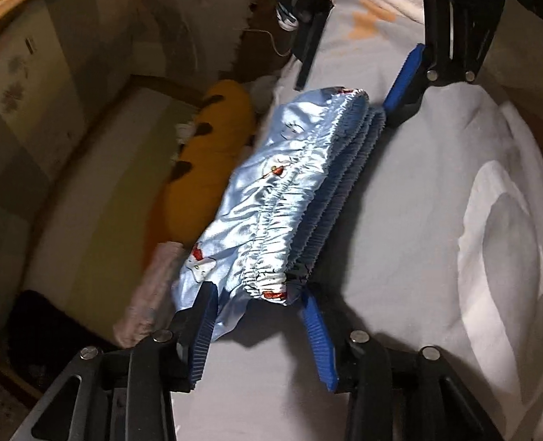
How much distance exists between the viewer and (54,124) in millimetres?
699

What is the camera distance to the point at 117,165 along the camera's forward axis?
3.892 feet

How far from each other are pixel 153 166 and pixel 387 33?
4.415 ft

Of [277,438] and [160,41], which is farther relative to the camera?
[160,41]

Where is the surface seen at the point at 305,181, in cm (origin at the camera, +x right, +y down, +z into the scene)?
(1.6, -1.8, 11.7)

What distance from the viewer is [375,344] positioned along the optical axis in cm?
7.1

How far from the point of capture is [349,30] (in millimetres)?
248

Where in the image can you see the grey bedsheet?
[401, 237]

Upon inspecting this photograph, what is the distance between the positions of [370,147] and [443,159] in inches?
1.80

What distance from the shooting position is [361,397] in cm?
5.0

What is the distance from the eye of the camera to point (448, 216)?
0.09m

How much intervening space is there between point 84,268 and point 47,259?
23.5 centimetres

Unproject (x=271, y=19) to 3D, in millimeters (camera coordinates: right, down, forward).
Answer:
(17, -841, 808)

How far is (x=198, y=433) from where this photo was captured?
136mm

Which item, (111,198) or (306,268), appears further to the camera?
(111,198)

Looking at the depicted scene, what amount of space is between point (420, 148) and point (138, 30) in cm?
148.3

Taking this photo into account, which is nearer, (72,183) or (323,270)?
(323,270)

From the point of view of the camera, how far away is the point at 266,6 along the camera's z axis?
756 millimetres
